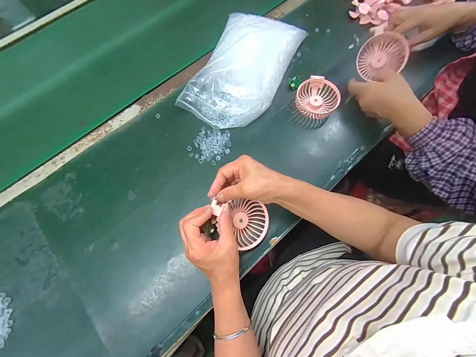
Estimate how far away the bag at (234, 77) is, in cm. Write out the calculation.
Opposite edges: (277, 20), (210, 126)
Actual size ≈ 27.6 cm
Size in the image = √((277 − 210)² + (126 − 20)²) = 125 px
Focal length ≈ 200 px
Distance = focal length × actual size ÷ size in the image = 200 × 27.6 ÷ 125 = 44.2 cm
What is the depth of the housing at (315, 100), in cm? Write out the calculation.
Opposite edges: (295, 97), (341, 97)
Actual size ≈ 10.0 cm
Size in the image = 341 − 295 = 46 px
Distance = focal length × actual size ÷ size in the image = 200 × 10.0 ÷ 46 = 43.5 cm
